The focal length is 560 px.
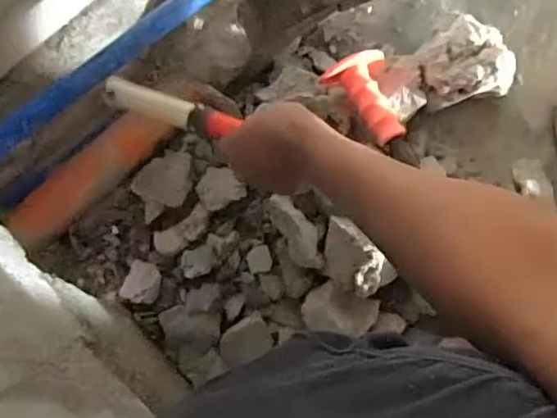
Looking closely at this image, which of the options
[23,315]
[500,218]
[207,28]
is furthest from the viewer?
[207,28]

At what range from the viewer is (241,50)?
0.58 m

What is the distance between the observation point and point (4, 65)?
492mm

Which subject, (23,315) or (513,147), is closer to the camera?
(23,315)

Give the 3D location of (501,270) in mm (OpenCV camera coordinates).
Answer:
(99, 28, 250)

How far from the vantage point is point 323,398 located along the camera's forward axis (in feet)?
0.56

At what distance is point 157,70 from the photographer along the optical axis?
627 millimetres

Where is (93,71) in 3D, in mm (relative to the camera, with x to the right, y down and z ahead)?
(-146, -109, 445)

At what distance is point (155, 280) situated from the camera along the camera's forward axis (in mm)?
579

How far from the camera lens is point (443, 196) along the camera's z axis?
315 millimetres

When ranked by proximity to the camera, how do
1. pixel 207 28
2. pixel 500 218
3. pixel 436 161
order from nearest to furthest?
1. pixel 500 218
2. pixel 207 28
3. pixel 436 161

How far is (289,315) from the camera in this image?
591mm

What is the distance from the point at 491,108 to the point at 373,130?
0.560 feet

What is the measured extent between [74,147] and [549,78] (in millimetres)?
558

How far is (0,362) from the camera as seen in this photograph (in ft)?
0.86

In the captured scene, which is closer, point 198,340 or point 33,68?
point 33,68

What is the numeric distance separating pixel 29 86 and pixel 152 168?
0.489ft

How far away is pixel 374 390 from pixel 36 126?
35.9cm

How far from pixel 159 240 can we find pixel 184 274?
53 mm

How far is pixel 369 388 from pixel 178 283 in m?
0.44

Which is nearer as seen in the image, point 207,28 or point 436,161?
point 207,28

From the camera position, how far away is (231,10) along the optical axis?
1.817 ft

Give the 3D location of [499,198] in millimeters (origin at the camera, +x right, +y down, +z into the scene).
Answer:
(119, -6, 302)
